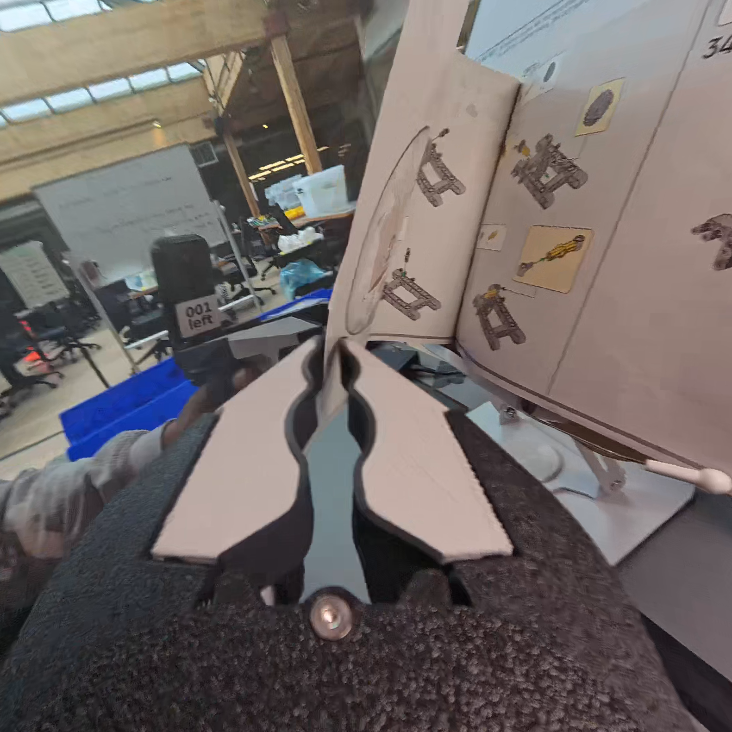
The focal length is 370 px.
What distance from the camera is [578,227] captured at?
8.26 inches

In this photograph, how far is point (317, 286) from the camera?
2797 millimetres

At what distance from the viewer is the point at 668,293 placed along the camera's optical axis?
0.592 ft

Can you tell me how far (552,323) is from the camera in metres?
0.222

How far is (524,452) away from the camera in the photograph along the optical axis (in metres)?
0.414

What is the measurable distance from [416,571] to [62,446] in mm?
3372

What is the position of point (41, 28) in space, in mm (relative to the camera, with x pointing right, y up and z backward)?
(-3502, 3621, -3835)

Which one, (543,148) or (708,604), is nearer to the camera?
(543,148)

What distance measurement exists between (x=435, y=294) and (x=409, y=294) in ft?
0.074

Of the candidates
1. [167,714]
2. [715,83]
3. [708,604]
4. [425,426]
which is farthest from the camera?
[708,604]

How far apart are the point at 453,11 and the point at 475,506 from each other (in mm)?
141

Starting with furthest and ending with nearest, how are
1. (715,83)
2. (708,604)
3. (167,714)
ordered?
(708,604)
(715,83)
(167,714)

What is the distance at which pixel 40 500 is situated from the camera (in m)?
0.337

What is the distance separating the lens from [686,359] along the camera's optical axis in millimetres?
178

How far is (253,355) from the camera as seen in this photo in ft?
0.764

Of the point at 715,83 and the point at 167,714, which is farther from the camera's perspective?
the point at 715,83

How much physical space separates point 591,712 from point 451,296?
290 mm

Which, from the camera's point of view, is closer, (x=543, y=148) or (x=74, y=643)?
(x=74, y=643)

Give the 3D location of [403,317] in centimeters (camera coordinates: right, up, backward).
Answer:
(2.8, 3.9, -31.2)

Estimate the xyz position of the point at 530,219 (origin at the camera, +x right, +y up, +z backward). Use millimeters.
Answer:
(98, 89, -240)

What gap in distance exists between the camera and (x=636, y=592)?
0.932 feet

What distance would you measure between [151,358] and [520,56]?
3.969 meters
